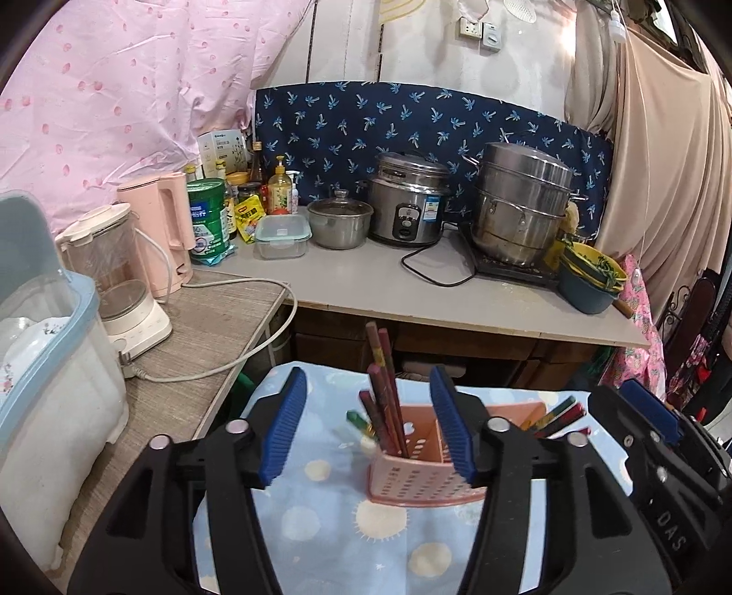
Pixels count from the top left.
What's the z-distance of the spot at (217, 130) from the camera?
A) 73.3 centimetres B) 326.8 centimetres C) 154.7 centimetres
A
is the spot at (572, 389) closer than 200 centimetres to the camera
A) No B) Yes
B
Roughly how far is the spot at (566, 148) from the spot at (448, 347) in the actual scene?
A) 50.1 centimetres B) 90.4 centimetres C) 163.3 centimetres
B
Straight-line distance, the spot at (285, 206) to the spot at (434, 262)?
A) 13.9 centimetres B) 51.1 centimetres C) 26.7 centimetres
B
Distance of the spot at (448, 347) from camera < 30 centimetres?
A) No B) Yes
A
